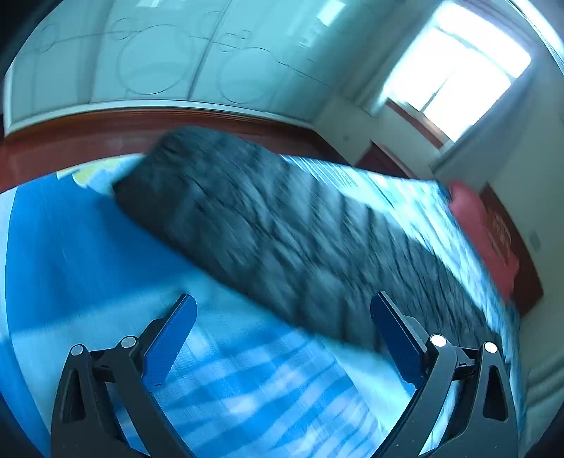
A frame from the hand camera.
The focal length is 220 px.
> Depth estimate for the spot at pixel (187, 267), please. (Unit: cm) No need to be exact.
12 cm from the camera.
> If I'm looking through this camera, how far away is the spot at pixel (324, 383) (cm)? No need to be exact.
I'd estimate 11 cm.
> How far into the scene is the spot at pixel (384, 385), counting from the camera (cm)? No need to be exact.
Estimated at 13 cm.
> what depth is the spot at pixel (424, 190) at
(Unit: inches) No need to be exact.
Around 32 in.
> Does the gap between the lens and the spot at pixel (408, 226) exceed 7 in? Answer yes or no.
yes
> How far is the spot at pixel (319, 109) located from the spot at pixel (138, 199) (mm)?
2360 mm
